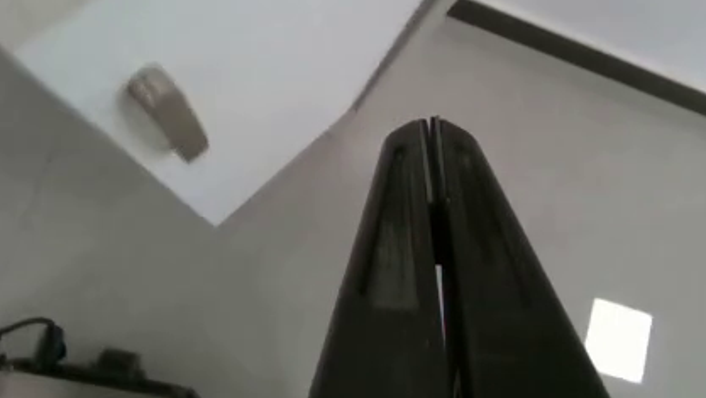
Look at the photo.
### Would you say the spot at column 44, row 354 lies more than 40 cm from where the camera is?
yep

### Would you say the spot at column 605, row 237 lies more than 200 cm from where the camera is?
nope

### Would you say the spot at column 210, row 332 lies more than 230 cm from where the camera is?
nope

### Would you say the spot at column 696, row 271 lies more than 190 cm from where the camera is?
nope

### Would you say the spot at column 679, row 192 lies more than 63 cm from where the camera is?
yep

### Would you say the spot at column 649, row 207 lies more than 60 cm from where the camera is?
yep

